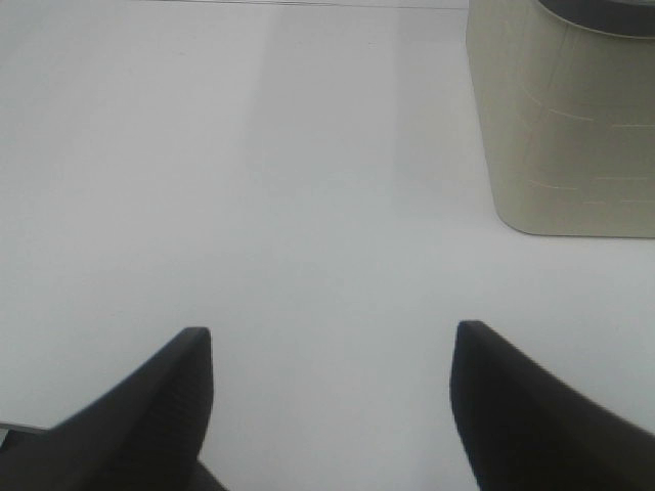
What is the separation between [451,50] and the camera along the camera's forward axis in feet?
1.946

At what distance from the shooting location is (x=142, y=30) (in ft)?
2.050

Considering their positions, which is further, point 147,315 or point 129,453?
point 147,315

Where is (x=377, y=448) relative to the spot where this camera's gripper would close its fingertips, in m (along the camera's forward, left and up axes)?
(0.200, -0.031, -0.106)

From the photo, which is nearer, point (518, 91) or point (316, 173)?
point (518, 91)

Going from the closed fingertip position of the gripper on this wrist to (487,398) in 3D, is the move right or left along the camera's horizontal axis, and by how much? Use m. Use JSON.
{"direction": "right", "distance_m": 0.030}

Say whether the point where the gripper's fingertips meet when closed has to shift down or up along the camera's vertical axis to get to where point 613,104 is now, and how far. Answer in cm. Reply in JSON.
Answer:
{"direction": "up", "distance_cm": 10.4}

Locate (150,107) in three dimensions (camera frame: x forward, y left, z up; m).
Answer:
(0.537, 0.184, 0.125)

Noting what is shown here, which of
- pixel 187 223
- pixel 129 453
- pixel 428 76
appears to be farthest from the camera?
pixel 428 76

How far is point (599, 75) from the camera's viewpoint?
0.291 metres

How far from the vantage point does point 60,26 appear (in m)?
0.632

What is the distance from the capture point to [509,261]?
1.330ft

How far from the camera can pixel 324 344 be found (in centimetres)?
36.6

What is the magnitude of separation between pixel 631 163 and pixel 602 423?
31.7 centimetres

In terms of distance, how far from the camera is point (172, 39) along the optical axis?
0.612 metres

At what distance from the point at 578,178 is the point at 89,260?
0.378 metres

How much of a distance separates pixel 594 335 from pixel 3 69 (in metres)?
0.644

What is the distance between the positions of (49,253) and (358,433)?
288 millimetres

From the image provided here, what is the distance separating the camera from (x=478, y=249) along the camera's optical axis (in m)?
0.414

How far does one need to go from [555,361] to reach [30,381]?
14.15 inches

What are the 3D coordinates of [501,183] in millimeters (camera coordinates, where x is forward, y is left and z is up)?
(409, -139, 35)

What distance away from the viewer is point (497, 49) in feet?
1.352

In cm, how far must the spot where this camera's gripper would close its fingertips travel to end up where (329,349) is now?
24.9

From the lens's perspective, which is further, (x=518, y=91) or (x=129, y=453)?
(x=518, y=91)

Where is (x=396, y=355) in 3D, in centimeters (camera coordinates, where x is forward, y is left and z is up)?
(35.9, -4.8, -8.9)

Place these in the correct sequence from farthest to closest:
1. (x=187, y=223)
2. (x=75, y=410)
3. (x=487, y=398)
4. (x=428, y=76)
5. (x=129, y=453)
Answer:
1. (x=428, y=76)
2. (x=187, y=223)
3. (x=75, y=410)
4. (x=487, y=398)
5. (x=129, y=453)

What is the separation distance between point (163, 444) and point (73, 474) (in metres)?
0.028
